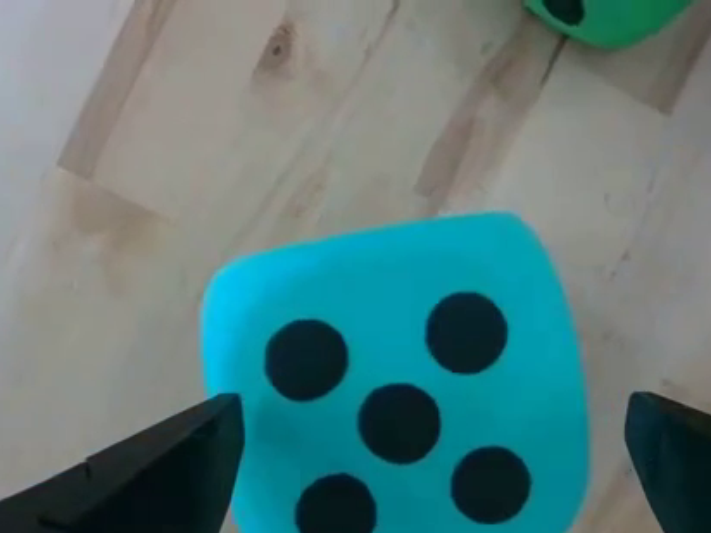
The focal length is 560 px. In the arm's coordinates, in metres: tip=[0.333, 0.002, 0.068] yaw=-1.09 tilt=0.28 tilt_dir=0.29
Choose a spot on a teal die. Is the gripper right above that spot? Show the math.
Teal die: at (397, 406)
Spot straight below the gripper: (437, 409)
Offset right in the picture ≈ -0.008 m
Offset up in the picture ≈ 0.001 m
Picture right, in the arm's axes = (cos(yaw), sin(yaw)) = (cos(-1.09), sin(-1.09)) = (0.462, -0.887)
Picture up, in the arm's axes = (-sin(yaw), cos(yaw)) = (0.887, 0.462)
Move = offset right × picture right + offset up × picture up = -0.008 × (0.462, -0.887) + 0.001 × (0.887, 0.462) = (-0.003, 0.008) m
Goal = tip + move = (0.333, 0.002) + (-0.003, 0.008) = (0.330, 0.010) m
Length of the move = √((-0.003)² + 0.008²) = 0.009 m
Lined up (within 0.02 m)? 0.009 < 0.02, so yes
